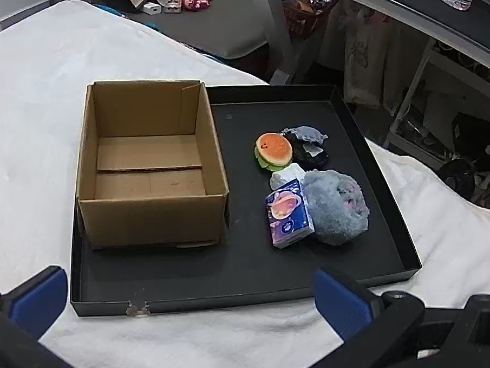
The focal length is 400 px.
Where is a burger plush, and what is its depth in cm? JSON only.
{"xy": [273, 150], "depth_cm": 53.9}
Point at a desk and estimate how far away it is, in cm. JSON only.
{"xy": [486, 27], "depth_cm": 47.7}
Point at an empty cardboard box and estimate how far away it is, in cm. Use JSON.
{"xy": [151, 165], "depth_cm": 53.8}
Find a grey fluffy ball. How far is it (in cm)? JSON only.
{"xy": [337, 206], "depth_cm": 44.0}
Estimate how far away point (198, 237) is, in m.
0.442
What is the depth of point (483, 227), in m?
0.488
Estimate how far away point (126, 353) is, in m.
0.371
